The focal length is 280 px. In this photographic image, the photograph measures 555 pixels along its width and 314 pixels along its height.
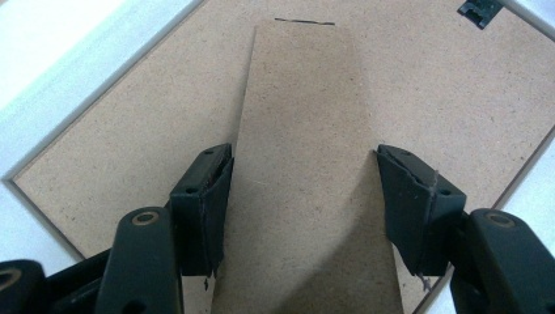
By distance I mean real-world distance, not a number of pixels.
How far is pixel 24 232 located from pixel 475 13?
0.932 feet

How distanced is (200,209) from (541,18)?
219mm

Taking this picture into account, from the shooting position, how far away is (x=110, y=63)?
172 millimetres

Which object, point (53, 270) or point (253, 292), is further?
point (53, 270)

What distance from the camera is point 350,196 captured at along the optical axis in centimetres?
9.8

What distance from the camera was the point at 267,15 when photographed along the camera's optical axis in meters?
0.175

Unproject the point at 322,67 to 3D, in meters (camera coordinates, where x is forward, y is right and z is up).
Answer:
(0.145, 0.024, 0.046)

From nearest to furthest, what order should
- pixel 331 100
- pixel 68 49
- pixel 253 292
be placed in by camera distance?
pixel 253 292, pixel 331 100, pixel 68 49

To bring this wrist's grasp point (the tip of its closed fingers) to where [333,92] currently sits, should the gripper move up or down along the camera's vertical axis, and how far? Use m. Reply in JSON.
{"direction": "up", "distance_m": 0.037}

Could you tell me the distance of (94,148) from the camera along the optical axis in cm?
15.9

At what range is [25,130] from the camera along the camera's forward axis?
6.48 inches

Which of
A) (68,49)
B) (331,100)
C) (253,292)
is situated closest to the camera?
(253,292)

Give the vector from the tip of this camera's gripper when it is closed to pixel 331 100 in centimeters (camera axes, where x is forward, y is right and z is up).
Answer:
(1.6, 1.5, 3.2)

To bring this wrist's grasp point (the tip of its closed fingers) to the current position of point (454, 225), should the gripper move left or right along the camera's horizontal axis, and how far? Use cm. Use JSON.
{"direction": "right", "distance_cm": 3.5}

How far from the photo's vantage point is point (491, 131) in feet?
0.494

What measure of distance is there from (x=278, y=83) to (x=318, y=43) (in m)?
0.043

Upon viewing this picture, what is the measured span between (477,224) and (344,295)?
0.135 feet

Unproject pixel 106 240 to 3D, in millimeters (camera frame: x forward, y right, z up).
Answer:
(135, -82, -40)

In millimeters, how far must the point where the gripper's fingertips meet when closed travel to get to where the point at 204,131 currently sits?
68

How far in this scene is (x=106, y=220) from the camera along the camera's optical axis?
0.459 ft

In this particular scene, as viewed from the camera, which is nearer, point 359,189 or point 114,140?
point 359,189

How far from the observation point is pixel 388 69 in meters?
0.162

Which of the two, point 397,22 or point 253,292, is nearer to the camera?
point 253,292

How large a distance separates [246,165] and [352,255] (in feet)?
0.153

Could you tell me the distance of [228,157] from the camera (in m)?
0.100

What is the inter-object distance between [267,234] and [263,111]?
0.054m

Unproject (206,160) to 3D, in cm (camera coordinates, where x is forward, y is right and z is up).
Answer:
(9.0, -2.2, -0.1)
